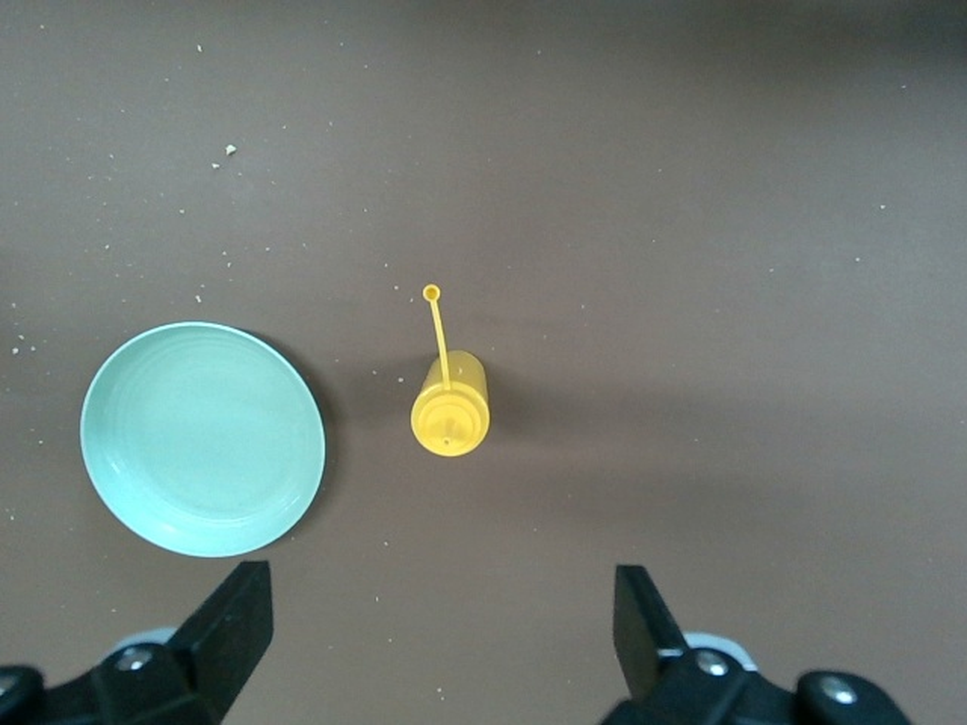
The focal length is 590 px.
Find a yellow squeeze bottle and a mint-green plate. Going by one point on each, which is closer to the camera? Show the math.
Yellow squeeze bottle: at (451, 414), depth ≈ 34.8 cm
Mint-green plate: at (203, 438), depth ≈ 49.4 cm
Depths: 34.8 < 49.4
Closer to the camera: yellow squeeze bottle
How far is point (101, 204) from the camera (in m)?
0.468
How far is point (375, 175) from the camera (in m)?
0.468
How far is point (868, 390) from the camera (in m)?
0.504
